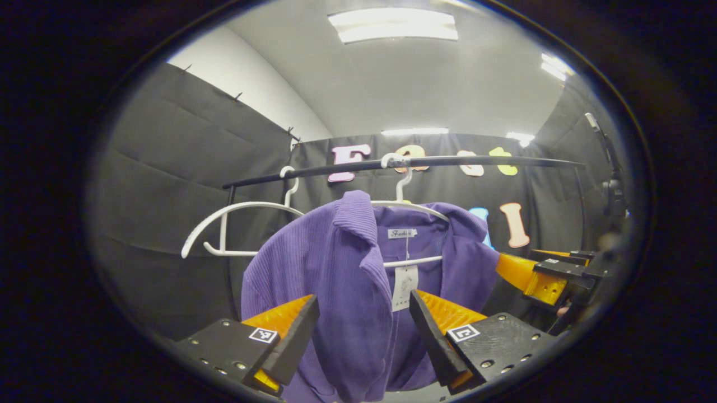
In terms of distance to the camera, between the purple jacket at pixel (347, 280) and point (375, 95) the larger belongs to point (375, 95).
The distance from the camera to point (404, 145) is 1.20 meters.
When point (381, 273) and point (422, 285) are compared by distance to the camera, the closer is point (381, 273).
